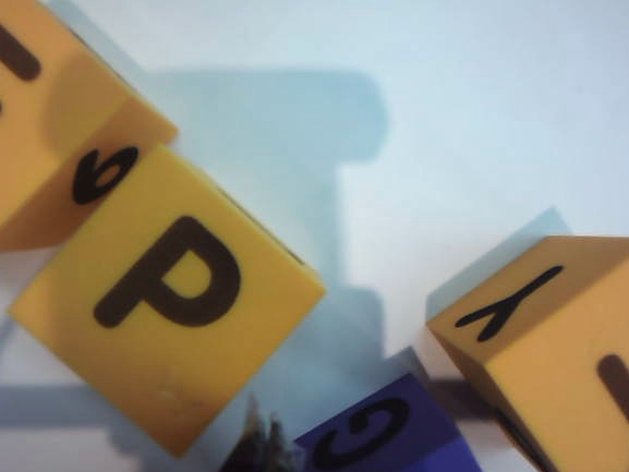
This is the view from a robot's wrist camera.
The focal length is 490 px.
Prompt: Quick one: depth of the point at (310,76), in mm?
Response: The camera is 160 millimeters from the point at (310,76).

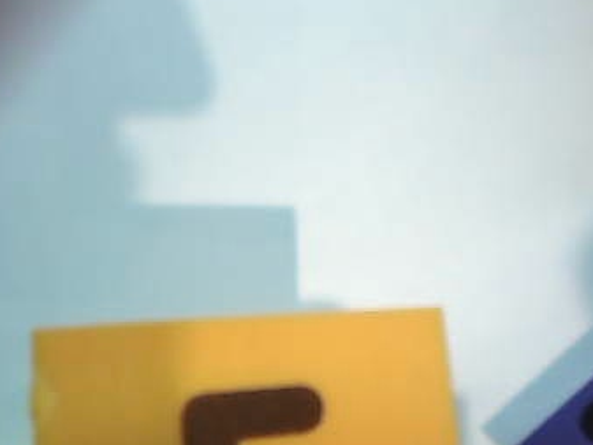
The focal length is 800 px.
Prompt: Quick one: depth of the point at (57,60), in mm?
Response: The camera is 177 millimeters from the point at (57,60).

